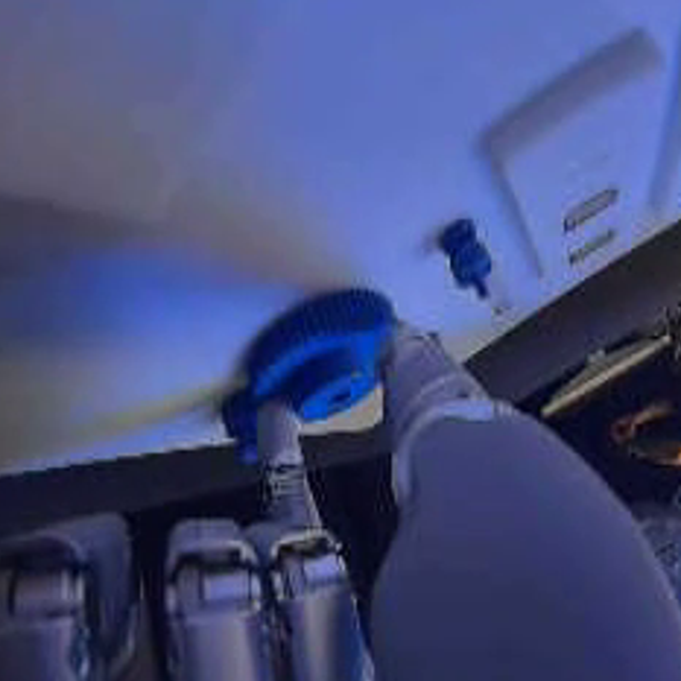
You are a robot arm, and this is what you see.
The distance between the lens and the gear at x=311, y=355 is 136 mm.
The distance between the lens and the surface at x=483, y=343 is 257 mm.
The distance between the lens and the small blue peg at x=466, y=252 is 127 mm.
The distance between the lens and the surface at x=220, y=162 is 76 mm.
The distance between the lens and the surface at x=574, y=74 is 85 mm.
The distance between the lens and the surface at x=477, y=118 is 92 mm.
